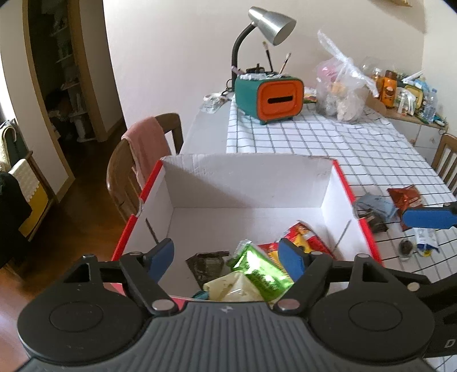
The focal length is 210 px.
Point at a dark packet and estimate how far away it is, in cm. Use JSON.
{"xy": [208, 263], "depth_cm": 26.1}
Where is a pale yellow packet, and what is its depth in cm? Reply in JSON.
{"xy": [231, 289], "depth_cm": 22.9}
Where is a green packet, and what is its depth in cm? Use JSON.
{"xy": [261, 271], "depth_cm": 25.4}
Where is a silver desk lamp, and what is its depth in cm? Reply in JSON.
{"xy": [271, 24], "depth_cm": 56.3}
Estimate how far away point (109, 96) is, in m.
2.279
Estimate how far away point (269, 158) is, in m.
0.316
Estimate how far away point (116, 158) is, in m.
0.502
